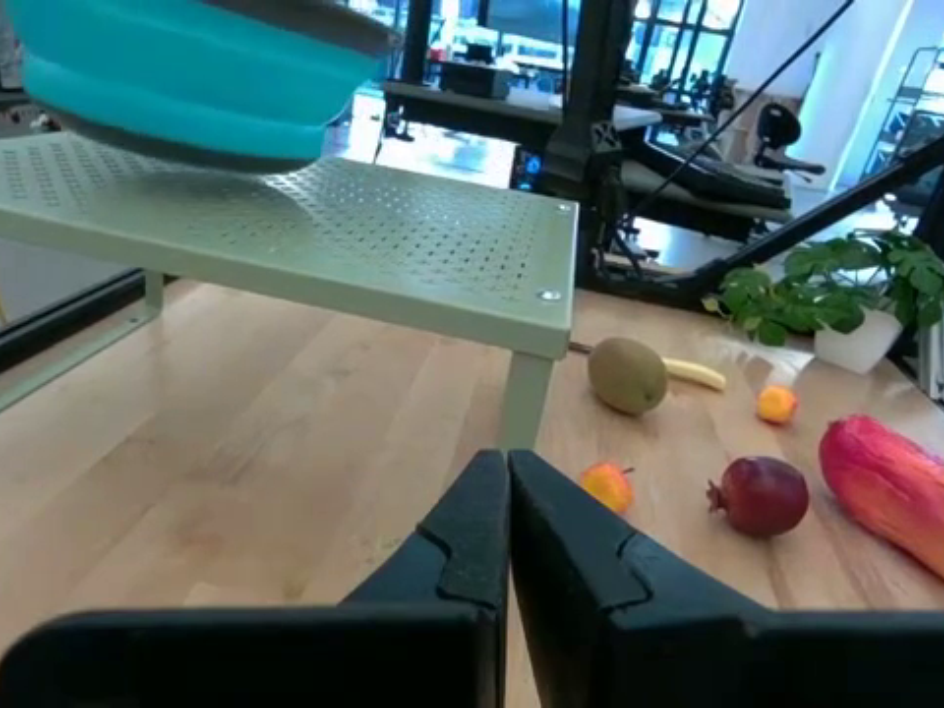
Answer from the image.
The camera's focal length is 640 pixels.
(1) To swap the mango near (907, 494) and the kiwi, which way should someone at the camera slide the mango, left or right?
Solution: left
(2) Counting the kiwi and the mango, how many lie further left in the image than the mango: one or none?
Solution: one
